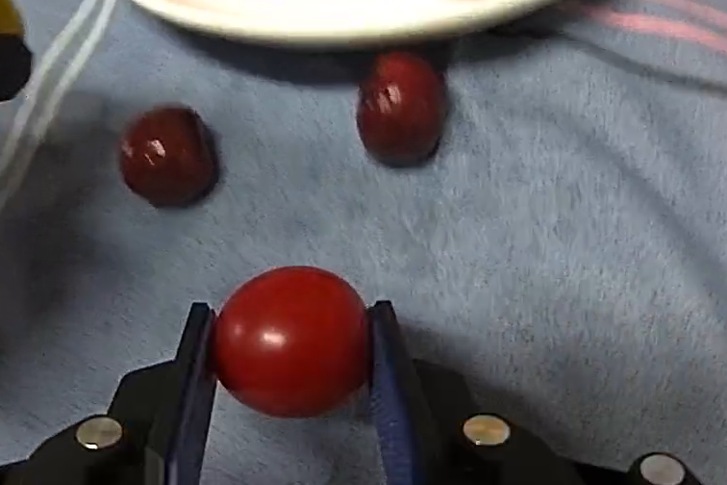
[INFO] one of the plums width estimate: 3.1 cm.
[INFO] camera depth of the plums: 17.5 cm.
